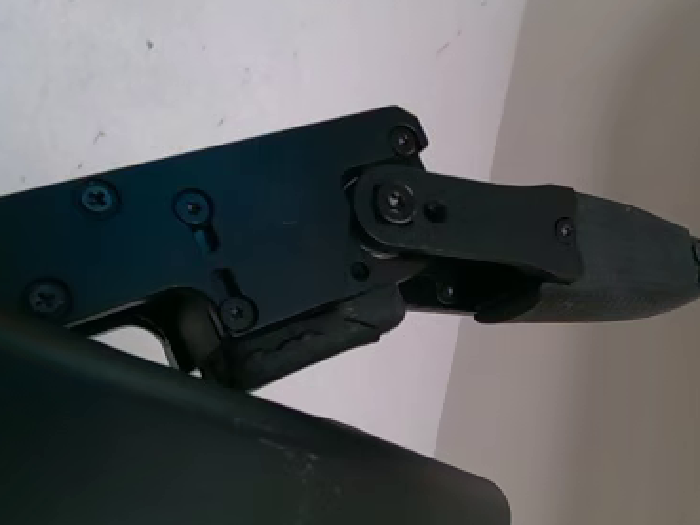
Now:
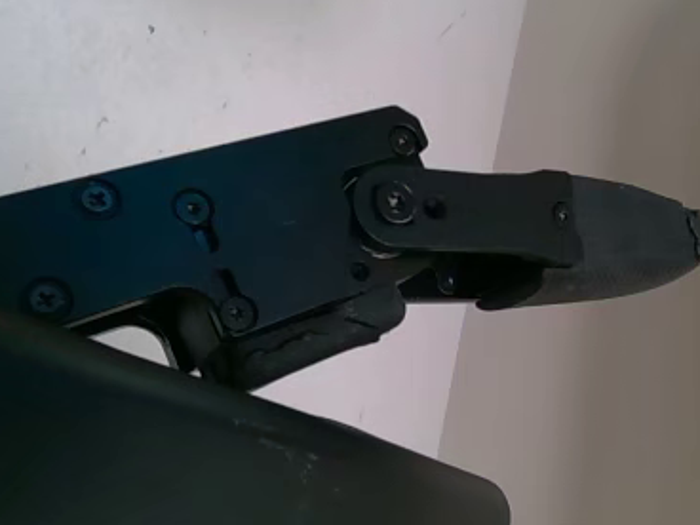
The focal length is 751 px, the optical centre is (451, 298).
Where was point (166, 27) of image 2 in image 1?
[164, 42]
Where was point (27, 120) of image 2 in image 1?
[25, 133]
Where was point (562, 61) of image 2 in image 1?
[558, 78]
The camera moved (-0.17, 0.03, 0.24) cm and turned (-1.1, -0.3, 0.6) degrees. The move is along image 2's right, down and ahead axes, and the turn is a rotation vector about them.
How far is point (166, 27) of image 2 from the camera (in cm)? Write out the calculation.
In image 1: (164, 42)
Lens distortion: small
With the camera's turn undone = (164, 42) rotated by (1.1, 0.3, -0.6) degrees = (164, 29)
Parallax in x = 164 − 166 = -2 px, too small to triangulate
Depth ≈ 30.0 cm
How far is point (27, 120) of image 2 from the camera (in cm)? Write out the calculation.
In image 1: (25, 133)
Lens distortion: small
With the camera's turn undone = (25, 133) rotated by (1.1, 0.3, -0.6) degrees = (27, 123)
Parallax in y = 123 − 120 = 3 px, too small to triangulate
Depth ≈ 24.4 cm
